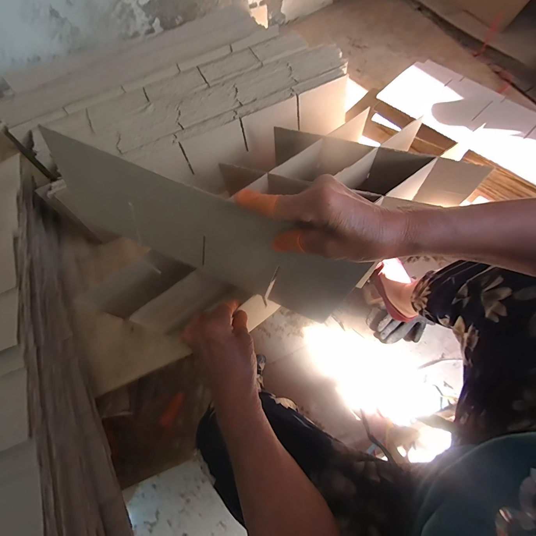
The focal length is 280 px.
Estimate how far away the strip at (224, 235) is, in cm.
31.9
